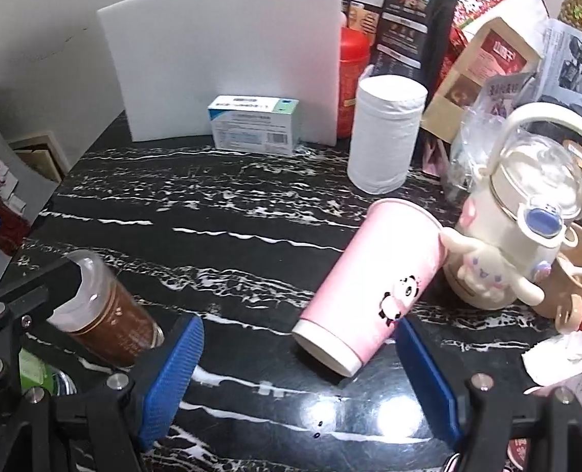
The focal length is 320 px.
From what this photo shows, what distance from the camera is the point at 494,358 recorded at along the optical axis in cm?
24.5

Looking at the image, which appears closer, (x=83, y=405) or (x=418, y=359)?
(x=83, y=405)

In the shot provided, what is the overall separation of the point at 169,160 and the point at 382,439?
463mm

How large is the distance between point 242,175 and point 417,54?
0.945ft

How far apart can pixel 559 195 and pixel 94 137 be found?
106.5 cm

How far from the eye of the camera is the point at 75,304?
0.170 m

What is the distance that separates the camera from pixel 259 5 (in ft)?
0.995

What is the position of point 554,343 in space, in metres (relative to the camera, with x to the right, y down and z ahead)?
(0.265, 0.111, 0.220)

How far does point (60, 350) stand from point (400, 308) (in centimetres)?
35.4

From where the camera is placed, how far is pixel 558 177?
0.167m

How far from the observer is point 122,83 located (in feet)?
1.381

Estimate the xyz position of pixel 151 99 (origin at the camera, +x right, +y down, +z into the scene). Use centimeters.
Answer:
(-23.0, -22.1, 44.3)

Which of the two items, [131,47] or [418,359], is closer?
[418,359]

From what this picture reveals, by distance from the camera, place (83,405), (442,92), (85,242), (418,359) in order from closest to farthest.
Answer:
1. (83,405)
2. (418,359)
3. (442,92)
4. (85,242)

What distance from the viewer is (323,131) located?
17.41 inches

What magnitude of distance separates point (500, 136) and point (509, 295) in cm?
13.2

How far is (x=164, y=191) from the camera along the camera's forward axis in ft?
1.353

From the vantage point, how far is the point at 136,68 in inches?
15.67

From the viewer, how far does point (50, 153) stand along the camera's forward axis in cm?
85.2

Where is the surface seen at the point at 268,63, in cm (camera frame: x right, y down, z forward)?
(-3.1, -23.0, 37.3)

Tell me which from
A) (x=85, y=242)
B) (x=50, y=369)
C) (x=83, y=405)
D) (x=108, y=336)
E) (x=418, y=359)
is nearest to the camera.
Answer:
(x=83, y=405)

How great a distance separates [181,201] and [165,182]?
55 millimetres
